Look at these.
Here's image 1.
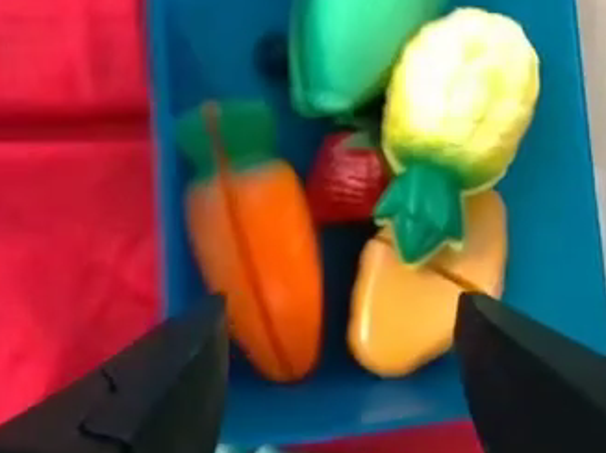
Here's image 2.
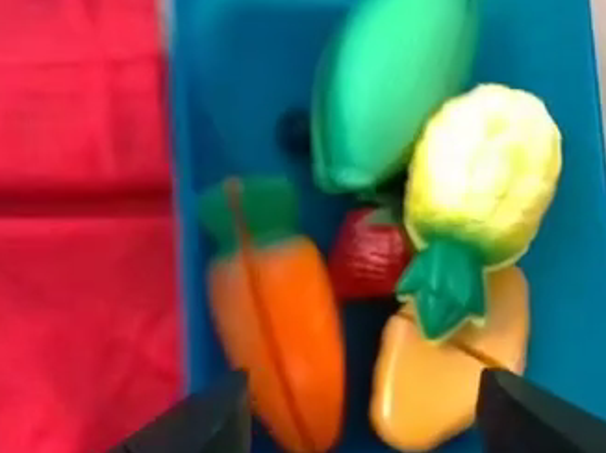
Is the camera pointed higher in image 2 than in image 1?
yes

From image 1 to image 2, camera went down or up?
up

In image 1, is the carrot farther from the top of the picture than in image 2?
no

